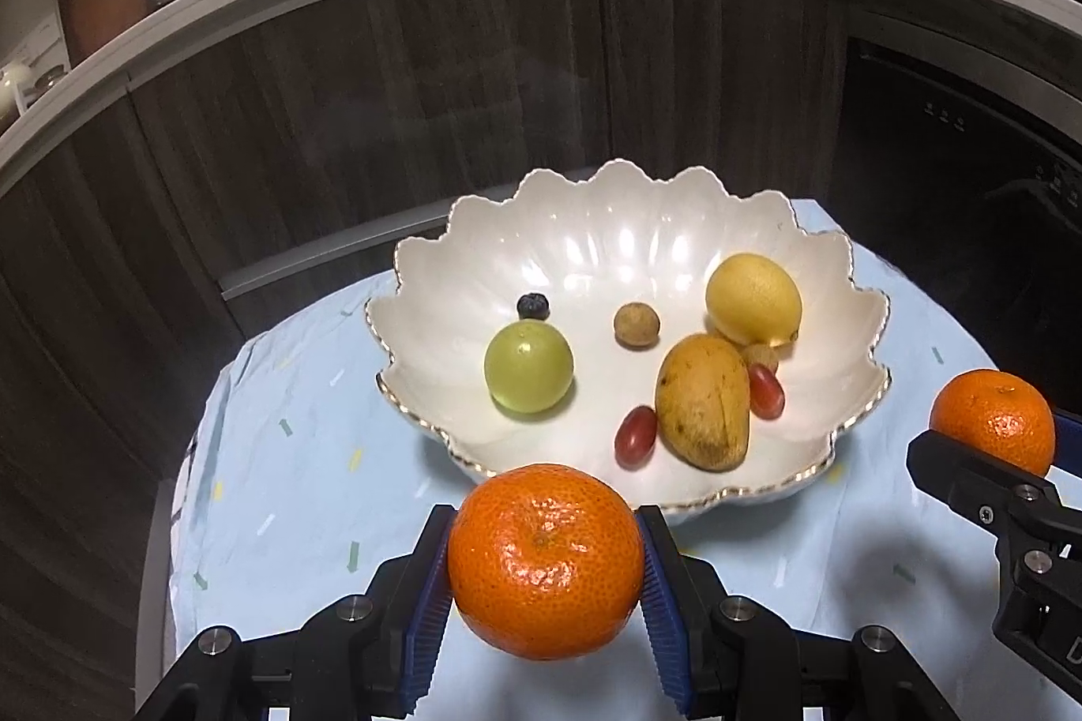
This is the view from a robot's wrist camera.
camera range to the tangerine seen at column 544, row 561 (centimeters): 9.0
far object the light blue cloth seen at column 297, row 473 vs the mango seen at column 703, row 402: light blue cloth
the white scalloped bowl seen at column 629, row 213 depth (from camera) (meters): 0.342
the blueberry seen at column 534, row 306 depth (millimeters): 309
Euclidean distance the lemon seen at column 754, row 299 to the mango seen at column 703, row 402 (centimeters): 7.7
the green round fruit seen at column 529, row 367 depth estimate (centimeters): 24.2
